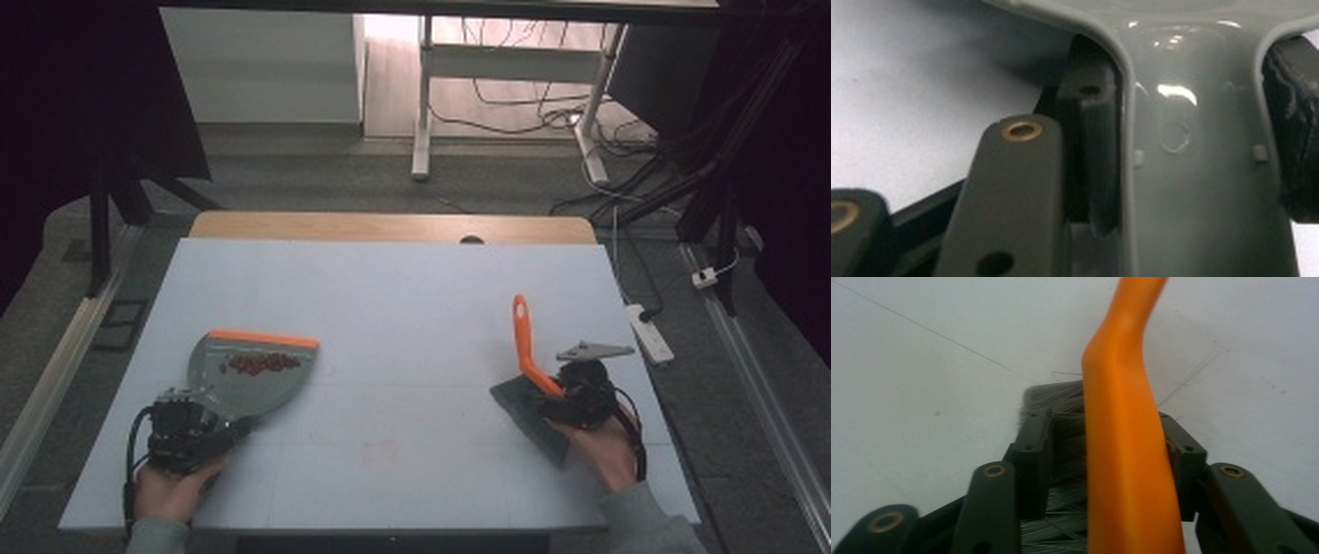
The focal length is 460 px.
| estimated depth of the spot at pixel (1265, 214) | 7.7 centimetres |
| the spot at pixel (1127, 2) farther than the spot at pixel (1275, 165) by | 2.5 centimetres |
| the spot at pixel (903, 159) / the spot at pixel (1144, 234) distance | 5.2 centimetres |
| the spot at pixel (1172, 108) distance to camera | 8.7 centimetres |
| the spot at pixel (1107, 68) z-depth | 8.5 centimetres |
